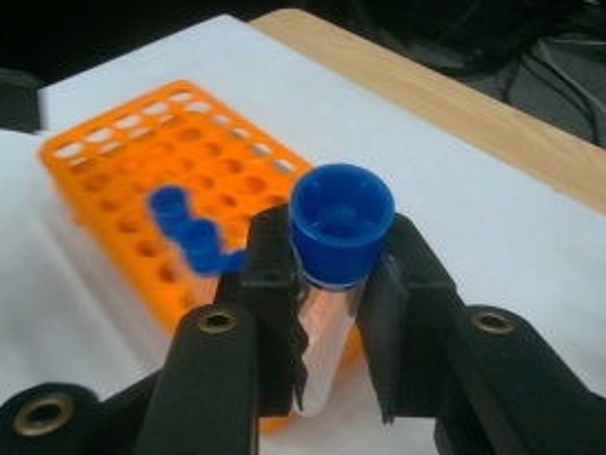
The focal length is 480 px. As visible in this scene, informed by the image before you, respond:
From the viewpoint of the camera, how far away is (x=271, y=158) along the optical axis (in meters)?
0.30

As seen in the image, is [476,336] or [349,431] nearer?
[476,336]

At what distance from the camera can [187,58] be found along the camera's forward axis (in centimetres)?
48.1

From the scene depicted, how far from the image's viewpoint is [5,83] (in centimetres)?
19.2

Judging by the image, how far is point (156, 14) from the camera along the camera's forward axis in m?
1.20

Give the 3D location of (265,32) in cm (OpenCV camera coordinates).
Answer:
(-4.5, -22.8, 55.8)

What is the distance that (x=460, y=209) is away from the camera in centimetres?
33.8

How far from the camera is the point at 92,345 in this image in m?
0.27

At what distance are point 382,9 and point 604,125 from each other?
73.4 cm

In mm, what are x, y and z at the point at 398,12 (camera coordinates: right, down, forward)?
(289, -657, 1476)

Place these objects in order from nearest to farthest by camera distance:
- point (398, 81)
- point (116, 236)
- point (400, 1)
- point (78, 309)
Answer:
point (116, 236) < point (78, 309) < point (398, 81) < point (400, 1)

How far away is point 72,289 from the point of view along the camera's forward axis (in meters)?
0.29

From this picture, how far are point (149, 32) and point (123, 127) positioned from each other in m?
1.02

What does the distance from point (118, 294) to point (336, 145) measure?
19.9 cm

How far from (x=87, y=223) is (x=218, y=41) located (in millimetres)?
292

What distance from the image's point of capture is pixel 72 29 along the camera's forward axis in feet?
3.42

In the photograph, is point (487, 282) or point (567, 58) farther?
point (567, 58)

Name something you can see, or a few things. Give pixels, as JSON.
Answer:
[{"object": "blue-capped test tube", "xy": [334, 278]}]
